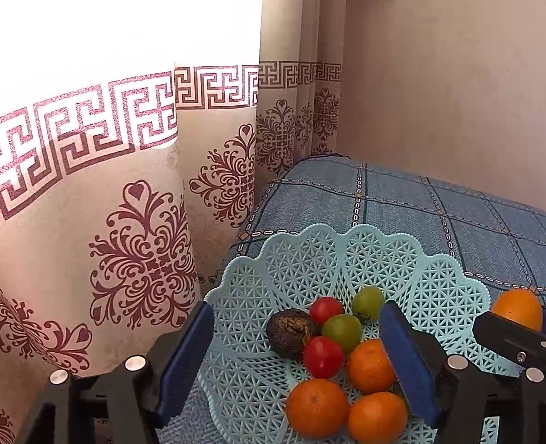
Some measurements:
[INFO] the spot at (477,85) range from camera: 31.3 inches
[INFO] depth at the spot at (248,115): 12.2 inches
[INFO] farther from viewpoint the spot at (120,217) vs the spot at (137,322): the spot at (137,322)
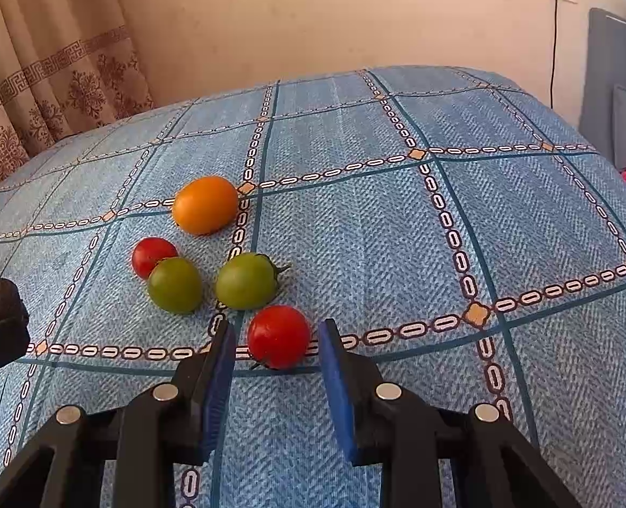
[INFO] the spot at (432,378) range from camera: 4.8 inches
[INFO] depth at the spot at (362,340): 5.6 inches
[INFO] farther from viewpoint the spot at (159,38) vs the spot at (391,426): the spot at (159,38)
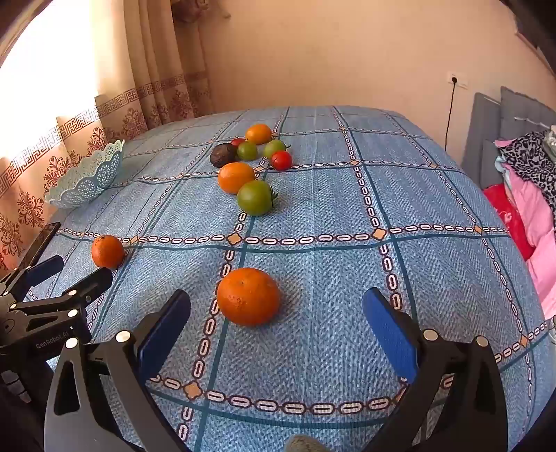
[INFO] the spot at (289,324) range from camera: 5.0 inches
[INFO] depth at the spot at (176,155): 14.1 inches
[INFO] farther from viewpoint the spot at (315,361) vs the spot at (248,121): the spot at (248,121)
